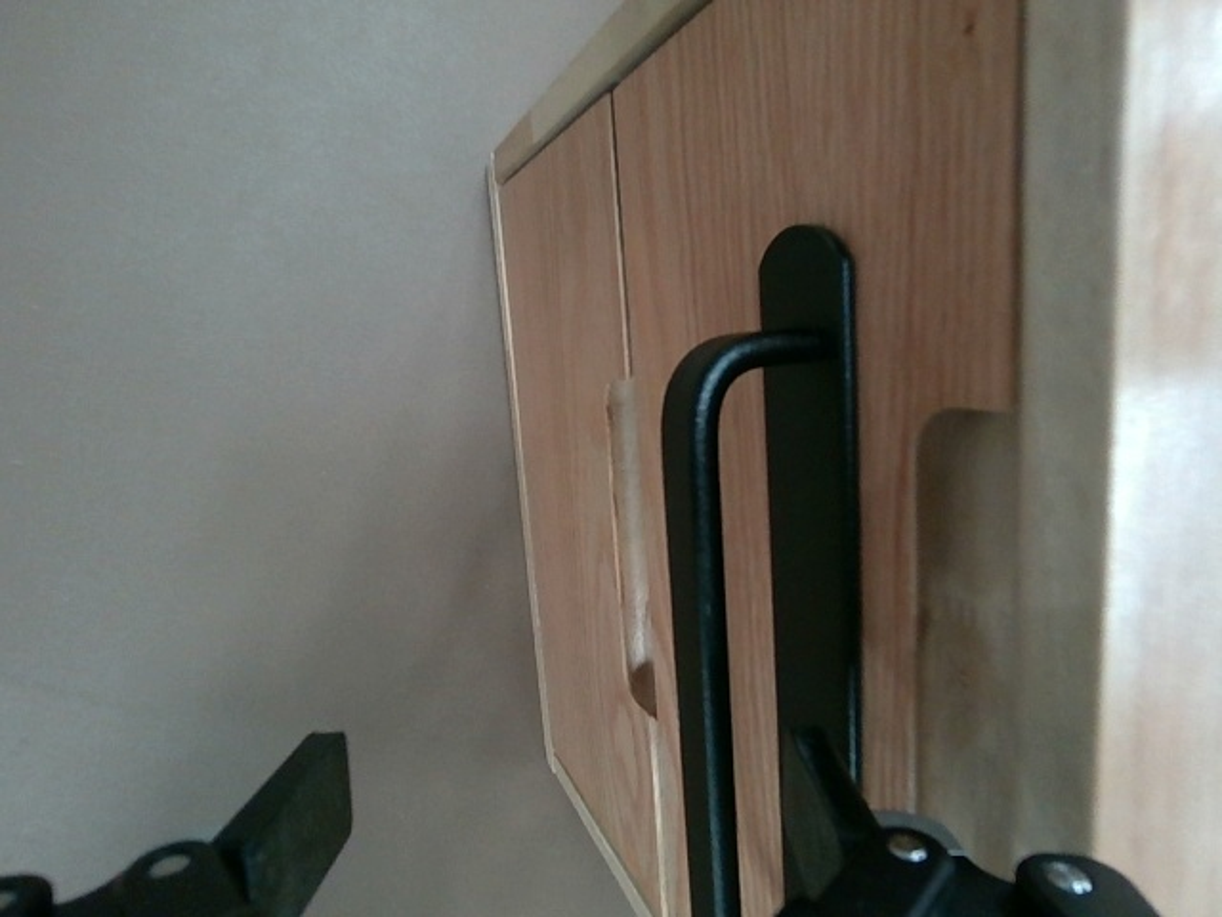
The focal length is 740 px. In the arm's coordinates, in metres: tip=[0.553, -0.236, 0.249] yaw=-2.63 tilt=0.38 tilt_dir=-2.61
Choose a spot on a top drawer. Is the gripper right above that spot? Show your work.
Top drawer: pixel (938, 230)
Where the gripper would land: (419, 505)
Error right in the image ≈ 0.052 m
Error up in the image ≈ 0.097 m
Image right, in the arm's axes = (cos(yaw), sin(yaw)) = (cos(-2.63), sin(-2.63)) = (-0.872, -0.490)
Image up, in the arm's axes = (-sin(yaw), cos(yaw)) = (0.490, -0.872)
Move = error right × image right + error up × image up = 0.052 × (-0.872, -0.490) + 0.097 × (0.490, -0.872) = (0.002, -0.110) m
Target = tip + move = (0.553, -0.236) + (0.002, -0.110) = (0.555, -0.346) m
Distance to move = √(0.002² + (-0.110)²) = 0.110 m
Lined up (within 0.02 m)? 0.110 ≥ 0.02, so no
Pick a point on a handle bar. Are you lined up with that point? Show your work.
Handle bar: pixel (701, 572)
Where the gripper would land: (419, 505)
Error right in the image ≈ 0.024 m
Error up in the image ≈ 0.033 m (measured in the arm's xy plane; from this camera angle, the point appears below the landing spot)
Image right, in the arm's axes = (cos(yaw), sin(yaw)) = (cos(-2.63), sin(-2.63)) = (-0.872, -0.490)
Image up, in the arm's axes = (-sin(yaw), cos(yaw)) = (0.490, -0.872)
Move = error right × image right + error up × image up = 0.024 × (-0.872, -0.490) + 0.033 × (0.490, -0.872) = (-0.005, -0.041) m
Target = tip + move = (0.553, -0.236) + (-0.005, -0.041) = (0.548, -0.277) m
Distance to move = √((-0.005)² + (-0.041)²) = 0.041 m
Lined up (within 0.02 m)? 0.041 ≥ 0.02, so no
